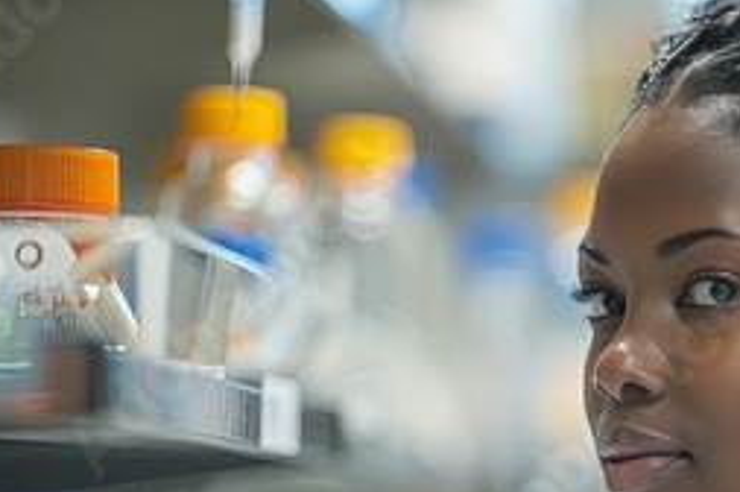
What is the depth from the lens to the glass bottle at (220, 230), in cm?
172.6
